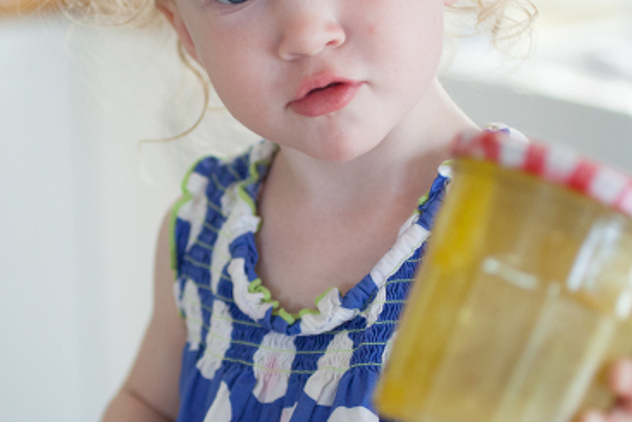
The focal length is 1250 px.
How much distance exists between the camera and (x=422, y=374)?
1.57ft

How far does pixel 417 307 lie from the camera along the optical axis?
490 millimetres

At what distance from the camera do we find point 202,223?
0.87 m

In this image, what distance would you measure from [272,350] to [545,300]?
0.32 metres

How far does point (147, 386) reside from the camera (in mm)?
878

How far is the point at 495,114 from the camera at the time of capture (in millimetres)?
1728

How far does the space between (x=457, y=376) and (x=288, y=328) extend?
0.97ft

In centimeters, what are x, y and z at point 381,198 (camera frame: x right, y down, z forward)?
(4, -1, 78)

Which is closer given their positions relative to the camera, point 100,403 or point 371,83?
point 371,83

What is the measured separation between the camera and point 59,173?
2.42 m

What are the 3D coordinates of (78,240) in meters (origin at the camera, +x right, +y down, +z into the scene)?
(-0.48, 0.06, 2.49)

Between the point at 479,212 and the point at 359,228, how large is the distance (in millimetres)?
298

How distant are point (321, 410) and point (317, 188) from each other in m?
0.15

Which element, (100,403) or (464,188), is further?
(100,403)

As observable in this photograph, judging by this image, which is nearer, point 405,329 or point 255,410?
point 405,329

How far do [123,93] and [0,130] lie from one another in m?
0.24

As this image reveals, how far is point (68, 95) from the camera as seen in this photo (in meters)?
2.41

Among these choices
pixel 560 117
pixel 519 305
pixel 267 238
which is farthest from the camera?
pixel 560 117

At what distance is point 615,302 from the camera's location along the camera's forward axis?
18.8 inches

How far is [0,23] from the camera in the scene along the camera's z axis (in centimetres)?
228

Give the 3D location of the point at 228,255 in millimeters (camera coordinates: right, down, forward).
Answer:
(-58, 30, 826)

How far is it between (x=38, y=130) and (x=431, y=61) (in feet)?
5.77

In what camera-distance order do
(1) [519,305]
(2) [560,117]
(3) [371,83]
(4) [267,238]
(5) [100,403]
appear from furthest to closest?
1. (5) [100,403]
2. (2) [560,117]
3. (4) [267,238]
4. (3) [371,83]
5. (1) [519,305]
